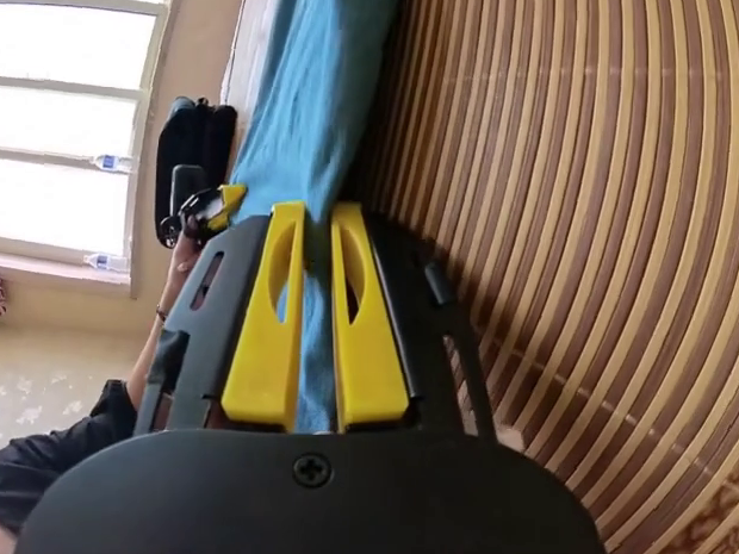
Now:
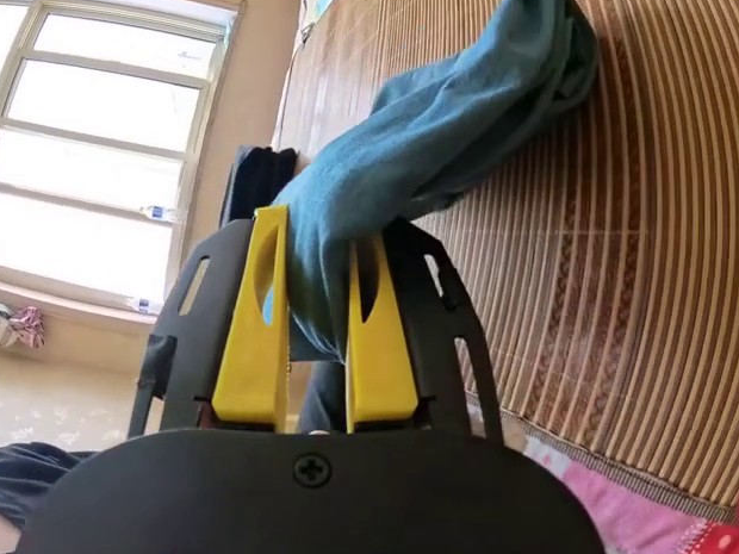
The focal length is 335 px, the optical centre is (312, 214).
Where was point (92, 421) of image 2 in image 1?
[53, 390]
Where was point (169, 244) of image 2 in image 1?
[126, 196]
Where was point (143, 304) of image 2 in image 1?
[101, 260]
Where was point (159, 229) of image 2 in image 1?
[114, 179]
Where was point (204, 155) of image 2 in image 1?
[156, 94]
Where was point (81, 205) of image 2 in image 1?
[33, 157]
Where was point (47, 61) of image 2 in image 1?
out of view
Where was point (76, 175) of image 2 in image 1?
[26, 124]
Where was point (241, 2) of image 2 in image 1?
out of view
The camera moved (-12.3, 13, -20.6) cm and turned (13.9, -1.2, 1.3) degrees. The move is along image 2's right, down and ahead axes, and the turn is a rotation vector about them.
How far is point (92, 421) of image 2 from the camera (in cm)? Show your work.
In image 1: (53, 390)
Lens distortion: too large to triangulate
Depth by eye ~ 105.4 cm
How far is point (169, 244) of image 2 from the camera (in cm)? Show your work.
In image 1: (126, 196)
Lens distortion: too large to triangulate
Depth by eye ~ 177.2 cm
